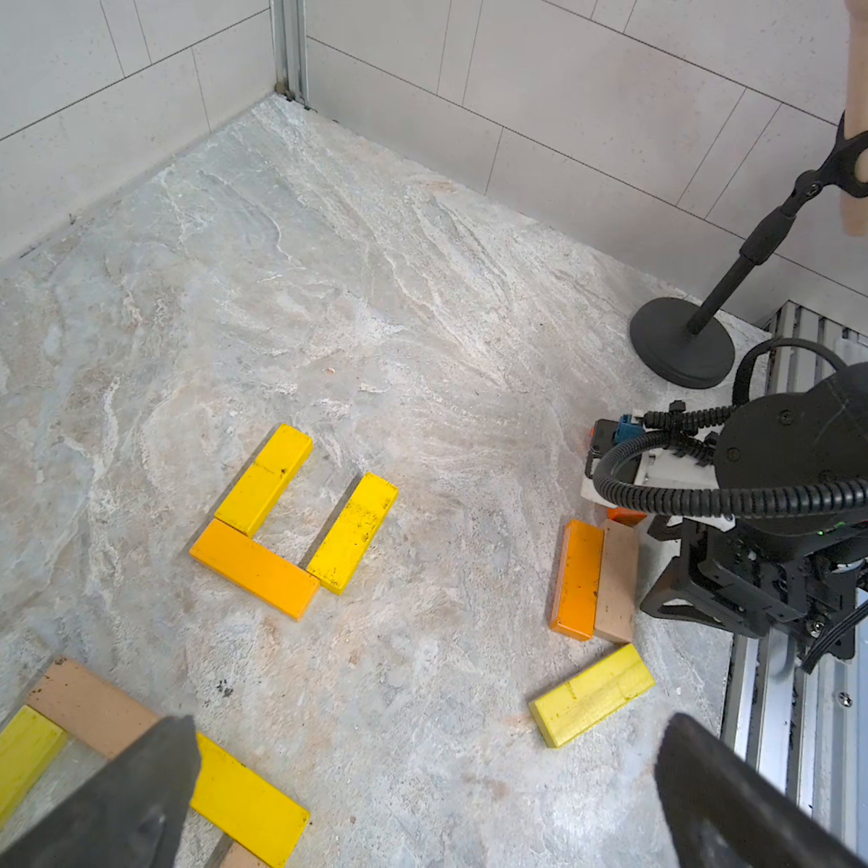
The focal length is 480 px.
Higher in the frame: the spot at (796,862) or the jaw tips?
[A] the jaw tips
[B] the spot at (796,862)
A
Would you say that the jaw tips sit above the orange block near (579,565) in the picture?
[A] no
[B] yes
A
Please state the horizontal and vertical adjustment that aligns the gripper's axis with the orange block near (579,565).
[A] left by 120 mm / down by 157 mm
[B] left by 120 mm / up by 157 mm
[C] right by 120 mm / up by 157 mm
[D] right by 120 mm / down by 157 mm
D
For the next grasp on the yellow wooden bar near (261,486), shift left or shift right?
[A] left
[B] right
A
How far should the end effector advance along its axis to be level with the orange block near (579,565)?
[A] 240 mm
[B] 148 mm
A
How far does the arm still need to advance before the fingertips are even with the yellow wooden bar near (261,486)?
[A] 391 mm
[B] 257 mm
B
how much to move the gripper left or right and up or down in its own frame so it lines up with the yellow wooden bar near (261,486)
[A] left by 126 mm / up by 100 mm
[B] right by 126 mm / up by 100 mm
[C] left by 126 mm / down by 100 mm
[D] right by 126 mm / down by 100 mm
C
